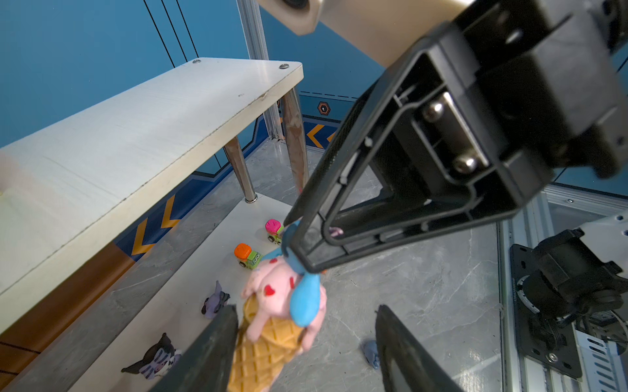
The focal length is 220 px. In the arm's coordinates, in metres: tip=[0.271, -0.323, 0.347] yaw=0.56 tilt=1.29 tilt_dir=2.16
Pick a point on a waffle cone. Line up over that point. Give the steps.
Waffle cone: pixel (268, 346)
Spot straight below the gripper: (307, 316)
Offset right in the picture ≈ -0.014 m
Offset up in the picture ≈ -0.011 m
Picture right, in the arm's axes = (cos(yaw), sin(yaw)) = (cos(0.56), sin(0.56)) = (0.847, 0.531)
Picture up, in the arm's axes = (-sin(yaw), cos(yaw)) = (-0.531, 0.847)
Move = offset right * picture right + offset up * picture up = -0.014 * (0.847, 0.531) + (-0.011) * (-0.531, 0.847) = (-0.006, -0.017) m
Goal = tip + move = (0.271, -0.323) + (-0.006, -0.017) = (0.265, -0.340) m
Distance to move = sqrt((-0.006)^2 + (-0.017)^2) = 0.018 m
Lined up before moving (within 0.02 m)? 0.018 < 0.02, so yes
